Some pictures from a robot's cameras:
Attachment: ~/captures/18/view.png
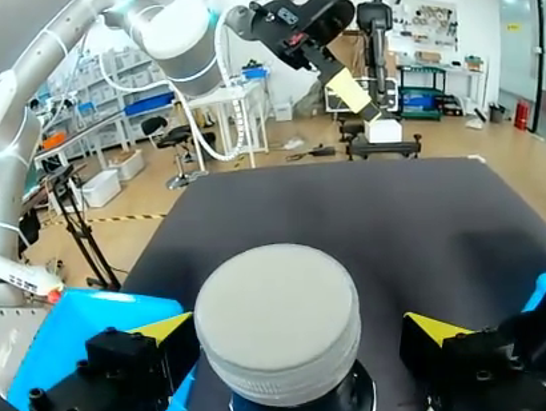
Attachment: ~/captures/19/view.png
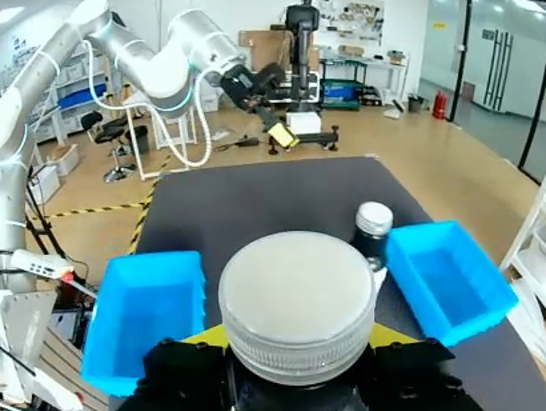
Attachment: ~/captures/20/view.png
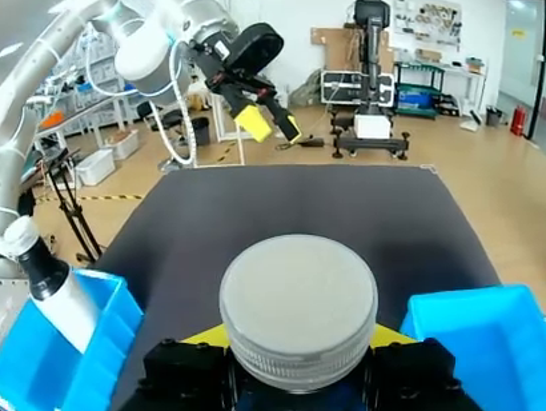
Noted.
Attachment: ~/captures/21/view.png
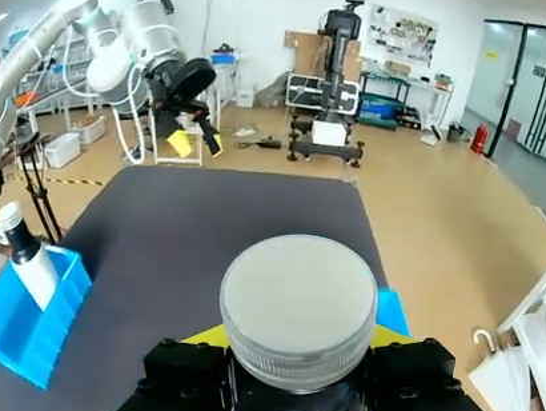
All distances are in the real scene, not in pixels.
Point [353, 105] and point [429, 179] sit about 153.4 centimetres from each other.
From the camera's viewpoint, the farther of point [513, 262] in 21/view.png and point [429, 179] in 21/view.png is point [429, 179] in 21/view.png.
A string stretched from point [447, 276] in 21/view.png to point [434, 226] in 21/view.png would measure 53.8 centimetres.
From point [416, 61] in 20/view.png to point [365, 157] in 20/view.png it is 224.9 centimetres.
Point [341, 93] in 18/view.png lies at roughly 24.2 centimetres from the camera.
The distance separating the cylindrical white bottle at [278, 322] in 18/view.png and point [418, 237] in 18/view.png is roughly 34.3 centimetres.
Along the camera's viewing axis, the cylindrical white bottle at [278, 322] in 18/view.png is 7.4 centimetres out.
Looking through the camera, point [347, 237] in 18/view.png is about 38.1 centimetres away.
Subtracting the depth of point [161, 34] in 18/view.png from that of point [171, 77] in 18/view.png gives 7.5 centimetres.
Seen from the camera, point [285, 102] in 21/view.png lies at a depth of 393.6 centimetres.
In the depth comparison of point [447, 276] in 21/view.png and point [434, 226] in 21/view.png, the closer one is point [447, 276] in 21/view.png.
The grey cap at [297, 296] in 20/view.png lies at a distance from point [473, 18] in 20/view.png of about 504.2 centimetres.
